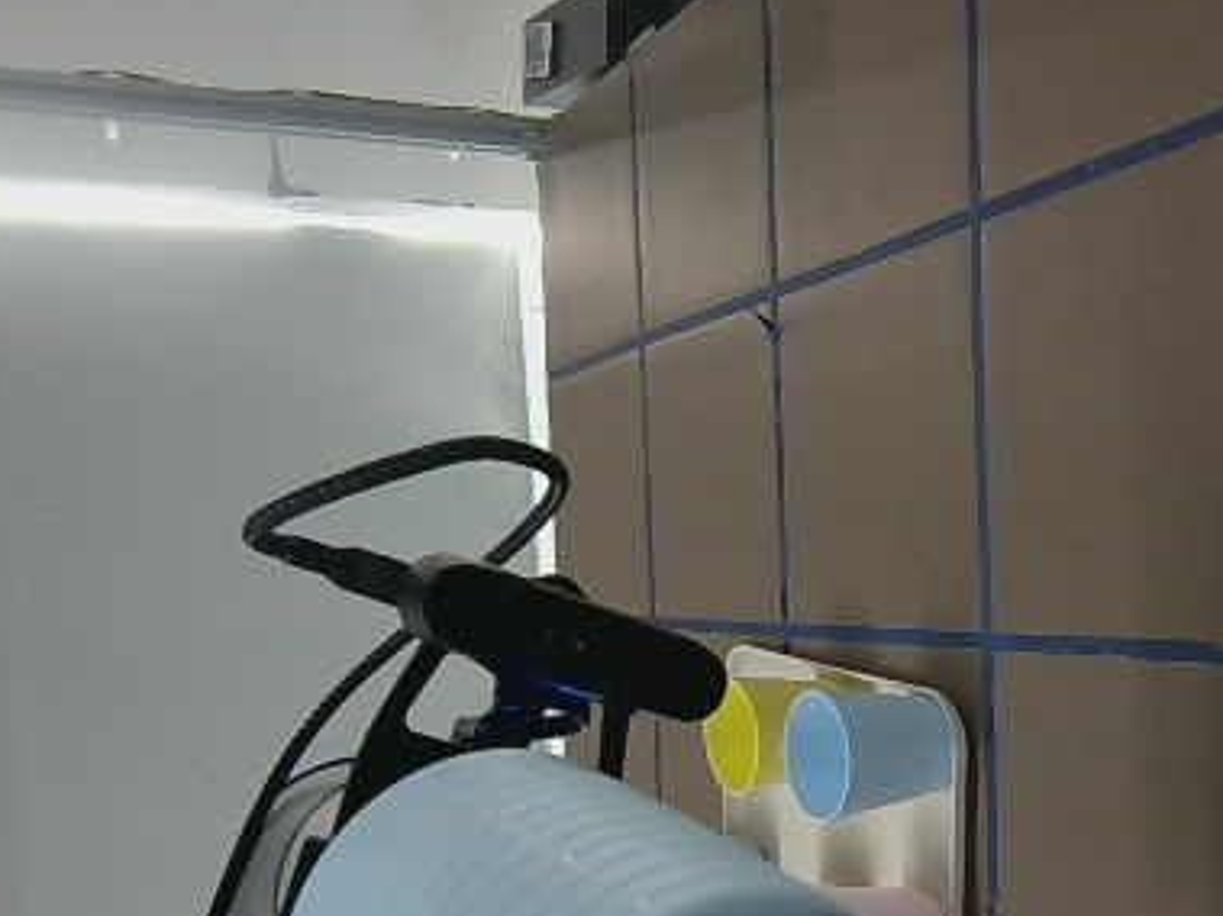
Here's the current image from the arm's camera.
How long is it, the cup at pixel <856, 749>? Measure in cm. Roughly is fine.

10

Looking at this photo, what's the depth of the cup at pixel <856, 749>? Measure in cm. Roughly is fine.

84

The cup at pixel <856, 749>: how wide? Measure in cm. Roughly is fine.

6

